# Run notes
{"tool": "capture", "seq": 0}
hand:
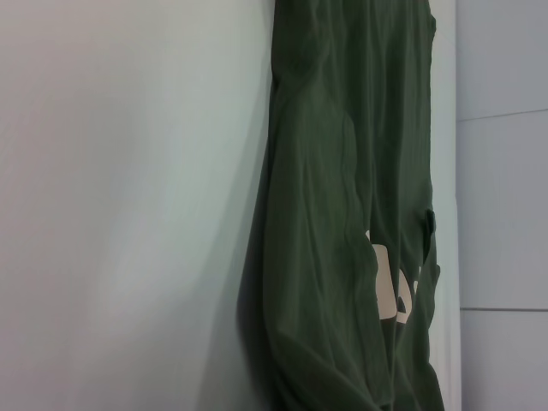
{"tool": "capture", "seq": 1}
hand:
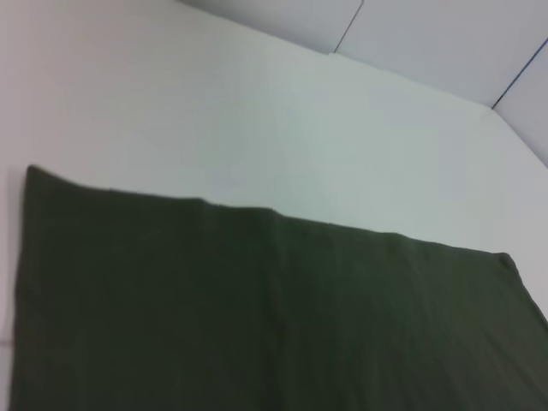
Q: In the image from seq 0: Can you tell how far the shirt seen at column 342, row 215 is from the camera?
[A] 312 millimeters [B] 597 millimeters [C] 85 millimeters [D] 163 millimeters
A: A
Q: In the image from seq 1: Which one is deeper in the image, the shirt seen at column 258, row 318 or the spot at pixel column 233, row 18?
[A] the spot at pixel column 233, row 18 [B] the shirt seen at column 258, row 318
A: A
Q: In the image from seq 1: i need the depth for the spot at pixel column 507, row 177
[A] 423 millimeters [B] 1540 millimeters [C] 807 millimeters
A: C
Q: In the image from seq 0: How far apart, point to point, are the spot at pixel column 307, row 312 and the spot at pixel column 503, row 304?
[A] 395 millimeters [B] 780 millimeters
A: B
